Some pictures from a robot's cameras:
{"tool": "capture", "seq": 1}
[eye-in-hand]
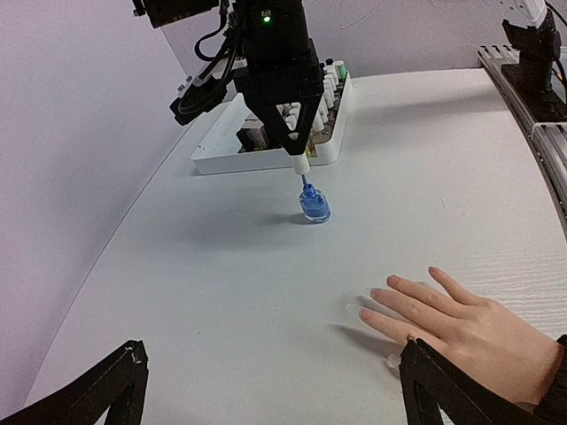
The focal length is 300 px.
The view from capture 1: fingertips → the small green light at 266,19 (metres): 0.22
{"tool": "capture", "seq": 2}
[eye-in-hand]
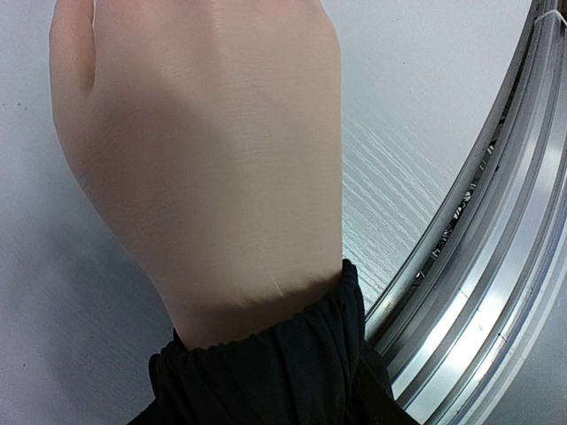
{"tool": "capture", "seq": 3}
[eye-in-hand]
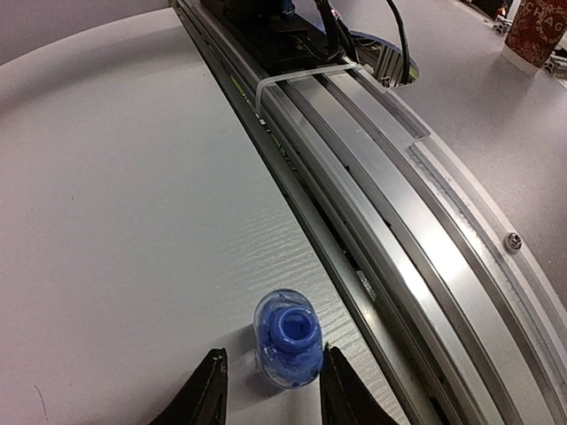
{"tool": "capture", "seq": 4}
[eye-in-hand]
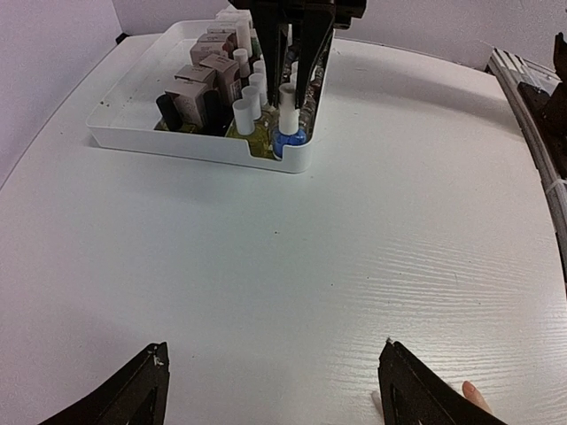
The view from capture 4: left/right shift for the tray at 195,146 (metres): left 0.08
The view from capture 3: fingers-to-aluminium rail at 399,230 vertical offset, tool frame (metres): up 0.02
